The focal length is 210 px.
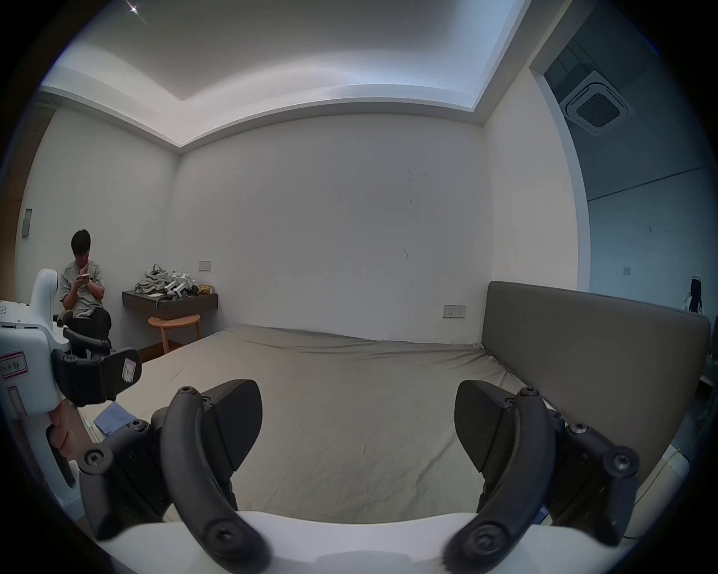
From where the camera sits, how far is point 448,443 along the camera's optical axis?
0.521 m

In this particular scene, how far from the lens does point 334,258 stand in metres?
1.515

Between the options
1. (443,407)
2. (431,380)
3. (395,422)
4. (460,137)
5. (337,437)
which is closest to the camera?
(337,437)

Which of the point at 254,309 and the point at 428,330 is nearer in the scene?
the point at 428,330

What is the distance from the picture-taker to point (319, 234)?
151.2 centimetres

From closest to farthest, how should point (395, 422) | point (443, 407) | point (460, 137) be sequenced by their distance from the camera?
point (395, 422) < point (443, 407) < point (460, 137)

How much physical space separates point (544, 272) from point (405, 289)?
36.05 inches

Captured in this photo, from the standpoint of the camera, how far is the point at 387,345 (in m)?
1.411

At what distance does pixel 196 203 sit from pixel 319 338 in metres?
1.812

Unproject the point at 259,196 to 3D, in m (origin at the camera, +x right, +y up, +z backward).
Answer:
(-0.829, 0.758, -1.539)

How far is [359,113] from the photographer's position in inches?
55.02

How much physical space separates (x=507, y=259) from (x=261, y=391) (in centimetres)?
157.8

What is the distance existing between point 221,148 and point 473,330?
285.2 centimetres

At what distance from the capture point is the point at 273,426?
1.860 ft

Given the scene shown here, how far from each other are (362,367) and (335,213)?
1.064 meters

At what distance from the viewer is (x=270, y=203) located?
1533 mm

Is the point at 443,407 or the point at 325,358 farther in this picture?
the point at 325,358

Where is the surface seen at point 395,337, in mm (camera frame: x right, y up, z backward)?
(263, -366, -1508)

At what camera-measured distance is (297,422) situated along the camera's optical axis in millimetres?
611

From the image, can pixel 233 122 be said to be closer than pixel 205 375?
No

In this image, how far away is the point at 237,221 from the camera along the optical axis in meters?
1.578

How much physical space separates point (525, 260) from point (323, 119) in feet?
6.089

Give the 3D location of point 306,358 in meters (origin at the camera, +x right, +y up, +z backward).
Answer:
(-0.298, -0.403, -1.137)
